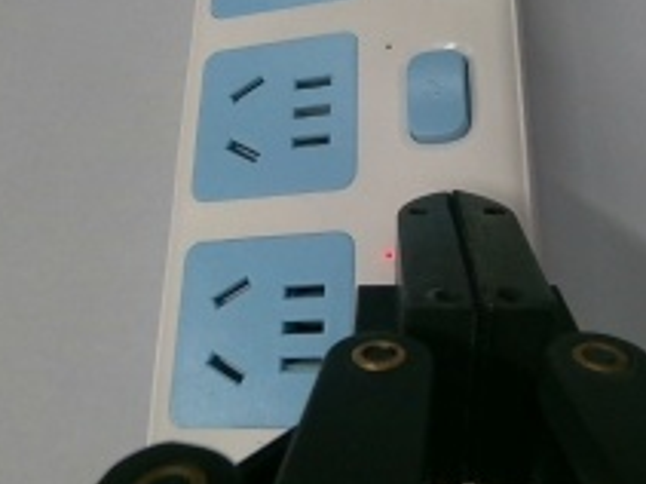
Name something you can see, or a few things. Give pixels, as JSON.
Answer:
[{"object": "small red light", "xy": [390, 255]}]

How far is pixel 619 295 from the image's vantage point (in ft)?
0.42

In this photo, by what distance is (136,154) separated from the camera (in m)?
0.18

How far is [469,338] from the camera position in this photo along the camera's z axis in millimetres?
72

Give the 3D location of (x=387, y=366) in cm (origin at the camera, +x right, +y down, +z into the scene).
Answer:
(0.7, 1.2, 6.8)

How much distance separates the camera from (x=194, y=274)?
129mm

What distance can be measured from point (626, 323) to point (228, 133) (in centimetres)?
8.7

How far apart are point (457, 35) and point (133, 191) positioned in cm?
9.5

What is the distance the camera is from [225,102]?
137 mm

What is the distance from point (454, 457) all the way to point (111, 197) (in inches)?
5.08

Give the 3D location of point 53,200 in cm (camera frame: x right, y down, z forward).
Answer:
(-7.2, -1.1, 18.4)

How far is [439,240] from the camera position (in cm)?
8.5

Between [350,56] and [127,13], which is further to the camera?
[127,13]

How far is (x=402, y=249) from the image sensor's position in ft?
0.28

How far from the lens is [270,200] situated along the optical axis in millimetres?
127

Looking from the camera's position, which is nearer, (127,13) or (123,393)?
(123,393)

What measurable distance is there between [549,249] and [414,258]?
65mm
